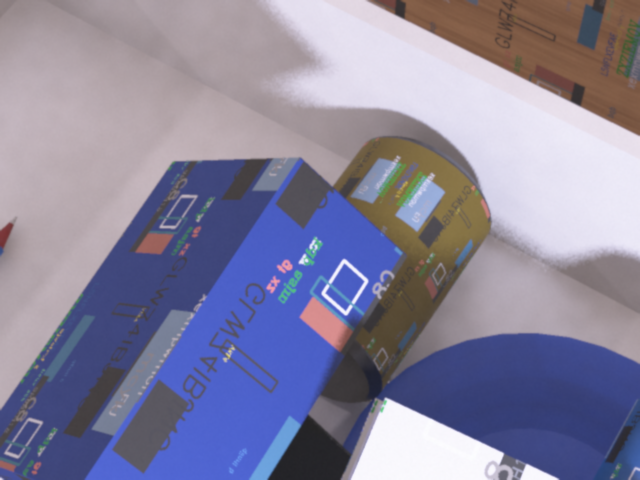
Find the distance between the surface at (636, 145) and the camera. 0.76m
Would you say the surface at (457, 175) lies more than 0.4m from where the camera is? Reply YES or NO. YES
what depth is the surface at (478, 79) at 0.78m
Tell me the distance from the viewpoint to the surface at (58, 355). 0.72m
How far back from the lens is the surface at (250, 334)? 0.67m
What's the distance from my viewpoint to the surface at (73, 460)? 0.65m
depth of the surface at (87, 356) 0.70m
